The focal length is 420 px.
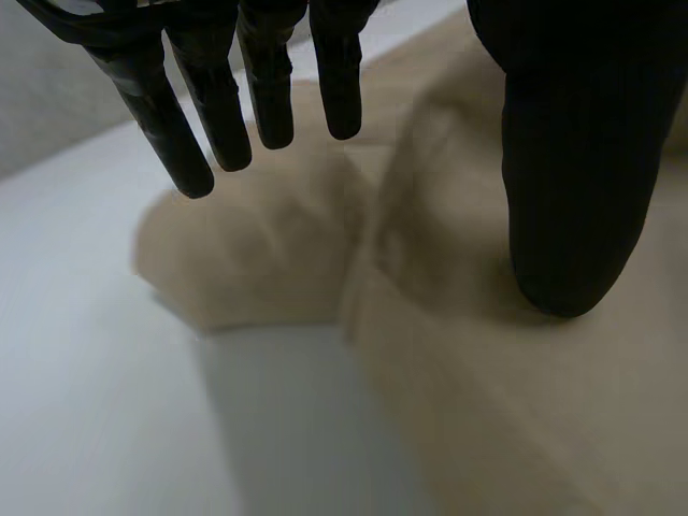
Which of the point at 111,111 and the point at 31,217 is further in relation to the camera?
the point at 111,111

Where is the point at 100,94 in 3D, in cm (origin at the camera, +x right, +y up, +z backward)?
(-33.3, 22.8, -56.9)

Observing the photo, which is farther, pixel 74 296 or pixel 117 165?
pixel 117 165

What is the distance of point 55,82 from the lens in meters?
0.54

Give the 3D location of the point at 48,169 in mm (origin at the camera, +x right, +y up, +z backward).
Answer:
(-377, 118, -533)

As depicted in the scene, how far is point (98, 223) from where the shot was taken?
359 mm

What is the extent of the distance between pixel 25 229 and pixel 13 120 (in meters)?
0.24

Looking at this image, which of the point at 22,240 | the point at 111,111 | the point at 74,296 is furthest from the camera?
the point at 111,111

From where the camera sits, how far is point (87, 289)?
0.28 m

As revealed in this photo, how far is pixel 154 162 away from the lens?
43.5cm

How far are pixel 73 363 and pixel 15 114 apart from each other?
0.48 metres

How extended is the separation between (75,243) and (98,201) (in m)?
0.07

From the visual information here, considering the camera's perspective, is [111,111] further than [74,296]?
Yes

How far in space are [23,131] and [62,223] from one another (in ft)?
0.87

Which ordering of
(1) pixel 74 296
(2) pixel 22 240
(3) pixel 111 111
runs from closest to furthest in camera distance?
(1) pixel 74 296 → (2) pixel 22 240 → (3) pixel 111 111

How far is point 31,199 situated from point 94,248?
0.697ft

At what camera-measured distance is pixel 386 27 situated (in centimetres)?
58.7

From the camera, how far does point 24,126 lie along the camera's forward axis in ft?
1.78

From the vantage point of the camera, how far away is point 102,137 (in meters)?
0.58

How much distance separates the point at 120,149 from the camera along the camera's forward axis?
50.5cm

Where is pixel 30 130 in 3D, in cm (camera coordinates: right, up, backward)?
(-41.3, 17.2, -54.9)

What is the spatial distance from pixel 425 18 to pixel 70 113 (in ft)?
1.63

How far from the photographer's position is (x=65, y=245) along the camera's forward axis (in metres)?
0.34
